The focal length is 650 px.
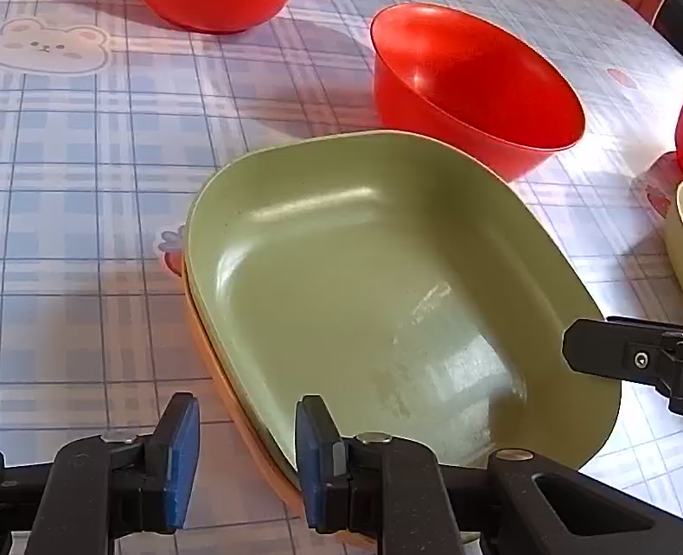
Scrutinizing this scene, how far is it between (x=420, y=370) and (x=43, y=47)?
0.249 meters

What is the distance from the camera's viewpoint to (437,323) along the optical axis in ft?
0.760

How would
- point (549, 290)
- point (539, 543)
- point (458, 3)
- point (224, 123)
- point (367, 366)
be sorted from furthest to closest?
point (458, 3), point (224, 123), point (549, 290), point (367, 366), point (539, 543)

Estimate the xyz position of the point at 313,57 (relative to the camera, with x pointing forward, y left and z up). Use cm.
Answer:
(36.3, 1.4, 12.8)

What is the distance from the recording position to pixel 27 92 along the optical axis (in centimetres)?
27.4

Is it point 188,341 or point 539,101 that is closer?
point 188,341

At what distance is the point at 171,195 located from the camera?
0.263 m

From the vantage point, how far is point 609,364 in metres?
0.201

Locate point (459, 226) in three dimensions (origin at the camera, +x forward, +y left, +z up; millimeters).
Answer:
(252, -47, 19)

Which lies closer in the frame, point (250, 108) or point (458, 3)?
point (250, 108)

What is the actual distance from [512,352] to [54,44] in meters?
0.269

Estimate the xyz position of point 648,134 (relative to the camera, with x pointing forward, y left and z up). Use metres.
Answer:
(0.451, -0.240, 0.106)

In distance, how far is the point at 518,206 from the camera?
24.1 centimetres

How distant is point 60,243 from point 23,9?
17.8 cm

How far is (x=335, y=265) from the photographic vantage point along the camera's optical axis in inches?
9.05

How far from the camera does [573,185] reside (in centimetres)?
36.8

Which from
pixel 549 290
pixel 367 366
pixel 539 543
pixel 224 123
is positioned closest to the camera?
pixel 539 543

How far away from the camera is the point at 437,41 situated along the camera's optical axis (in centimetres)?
34.9

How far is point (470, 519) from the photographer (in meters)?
0.093

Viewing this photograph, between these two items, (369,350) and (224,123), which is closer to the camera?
(369,350)

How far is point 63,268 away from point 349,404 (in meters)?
0.116

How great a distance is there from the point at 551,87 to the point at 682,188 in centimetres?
10.4

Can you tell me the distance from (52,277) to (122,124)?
0.093 meters
